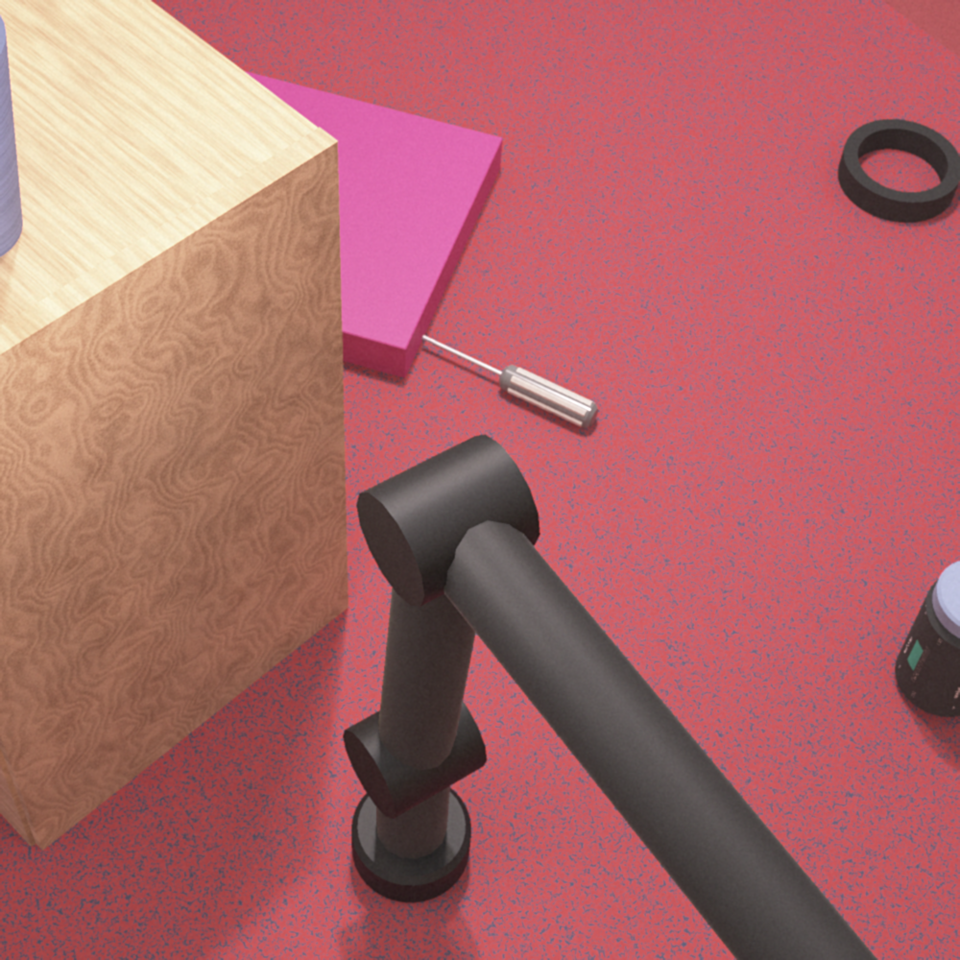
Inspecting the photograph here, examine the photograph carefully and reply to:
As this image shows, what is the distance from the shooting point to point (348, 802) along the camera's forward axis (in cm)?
112.2

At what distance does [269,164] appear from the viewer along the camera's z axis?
2.781 feet

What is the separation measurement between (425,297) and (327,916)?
0.48 m

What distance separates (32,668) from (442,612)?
0.27m

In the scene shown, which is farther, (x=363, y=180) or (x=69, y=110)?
(x=363, y=180)

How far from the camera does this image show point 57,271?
80.1 cm

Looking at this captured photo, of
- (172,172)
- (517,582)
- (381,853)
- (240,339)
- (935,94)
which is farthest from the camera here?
(935,94)

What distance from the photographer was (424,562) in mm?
749

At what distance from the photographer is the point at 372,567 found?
4.031 feet

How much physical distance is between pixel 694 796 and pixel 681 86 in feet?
3.17

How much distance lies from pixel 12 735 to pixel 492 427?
0.46 m

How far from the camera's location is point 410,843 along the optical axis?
1.05 m

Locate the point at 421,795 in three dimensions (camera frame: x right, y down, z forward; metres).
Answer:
(-0.032, 0.176, 0.974)

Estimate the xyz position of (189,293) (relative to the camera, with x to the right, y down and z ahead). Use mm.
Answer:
(-140, -90, 846)

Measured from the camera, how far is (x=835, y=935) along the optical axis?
682 mm

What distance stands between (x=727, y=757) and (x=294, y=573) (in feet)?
1.02

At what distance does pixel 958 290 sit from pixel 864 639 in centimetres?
35.2

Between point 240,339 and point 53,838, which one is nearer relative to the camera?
point 240,339

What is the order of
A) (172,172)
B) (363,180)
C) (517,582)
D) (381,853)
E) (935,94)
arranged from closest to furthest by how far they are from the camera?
1. (517,582)
2. (172,172)
3. (381,853)
4. (363,180)
5. (935,94)

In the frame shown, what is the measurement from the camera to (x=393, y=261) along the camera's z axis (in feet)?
4.44

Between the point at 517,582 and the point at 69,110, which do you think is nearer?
the point at 517,582

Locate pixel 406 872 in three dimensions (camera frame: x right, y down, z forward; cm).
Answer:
(-4.4, 23.7, 105.9)

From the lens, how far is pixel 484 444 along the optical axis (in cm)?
77.6
